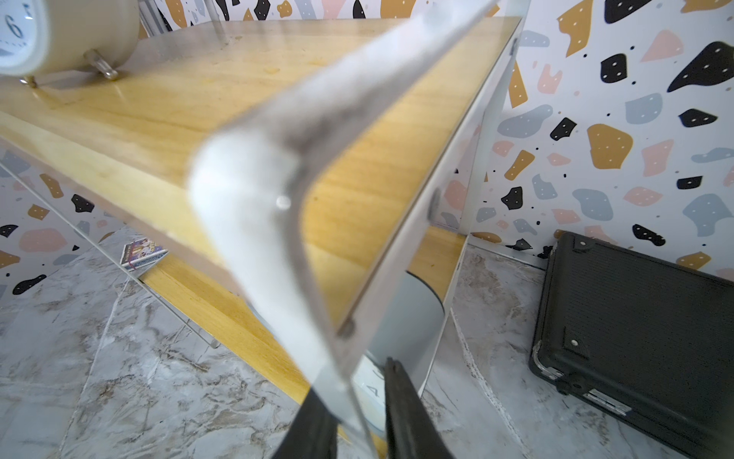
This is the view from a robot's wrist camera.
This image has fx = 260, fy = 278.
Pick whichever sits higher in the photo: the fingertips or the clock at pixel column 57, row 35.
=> the clock at pixel column 57, row 35
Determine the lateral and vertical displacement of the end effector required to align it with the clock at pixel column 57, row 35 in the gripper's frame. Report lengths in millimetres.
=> left: 151 millimetres, then up: 111 millimetres
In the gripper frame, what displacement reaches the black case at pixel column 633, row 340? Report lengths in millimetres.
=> right: 299 millimetres, then down: 142 millimetres, then forward: 142 millimetres
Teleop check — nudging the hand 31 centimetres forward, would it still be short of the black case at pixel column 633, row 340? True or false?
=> false
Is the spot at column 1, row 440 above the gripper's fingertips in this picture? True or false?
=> false
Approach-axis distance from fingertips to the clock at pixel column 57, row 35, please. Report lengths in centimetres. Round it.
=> approximately 9 centimetres
